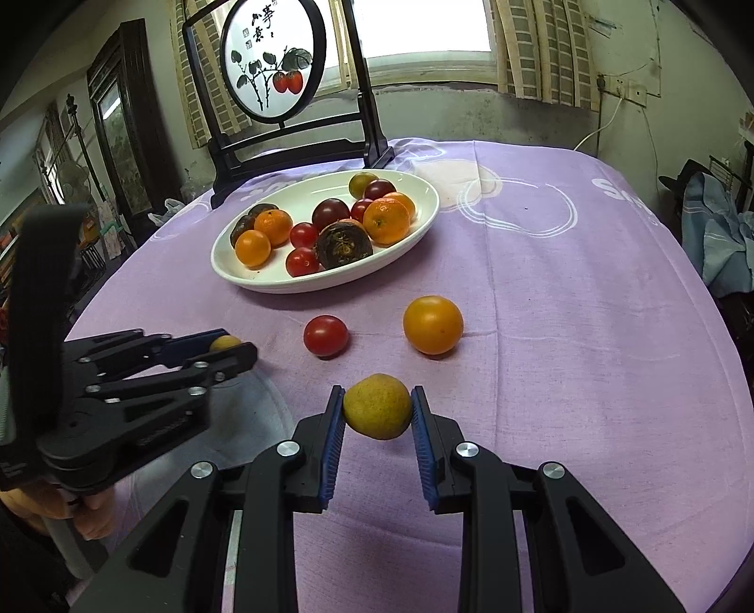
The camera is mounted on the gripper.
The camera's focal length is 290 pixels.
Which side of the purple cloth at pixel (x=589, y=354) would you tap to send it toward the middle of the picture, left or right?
right
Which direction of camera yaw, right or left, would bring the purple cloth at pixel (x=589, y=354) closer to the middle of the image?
right
